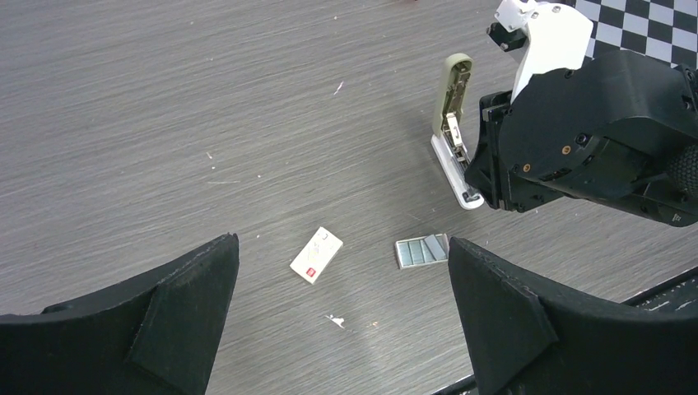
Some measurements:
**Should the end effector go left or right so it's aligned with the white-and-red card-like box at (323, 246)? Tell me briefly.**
Relative to my fingers, the white-and-red card-like box at (323, 246) is on my left.

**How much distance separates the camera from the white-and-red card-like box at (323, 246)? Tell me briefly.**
The white-and-red card-like box at (323, 246) is at a depth of 15.0 inches.

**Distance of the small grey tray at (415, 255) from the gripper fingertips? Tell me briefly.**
The distance separating the small grey tray at (415, 255) from the fingertips is 10.2 inches.

